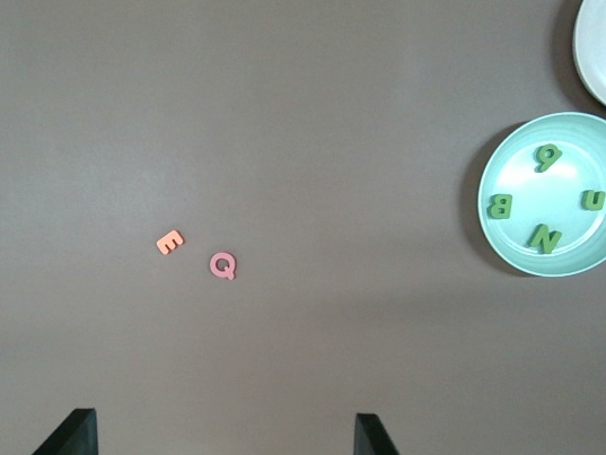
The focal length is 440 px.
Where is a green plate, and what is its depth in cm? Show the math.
Position in the image: (545, 199)
Edge pixels: (545, 116), (545, 276)
Apparent size = 276 - 116 = 160 px
Real size ≈ 19.3 cm
Distance = focal length × real size / apparent size = 440 × 19.3 / 160 = 53.1 cm
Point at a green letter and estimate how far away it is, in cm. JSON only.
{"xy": [545, 238], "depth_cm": 54.6}
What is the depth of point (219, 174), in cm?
56.4
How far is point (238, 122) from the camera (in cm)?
55.4
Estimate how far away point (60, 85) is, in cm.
55.6
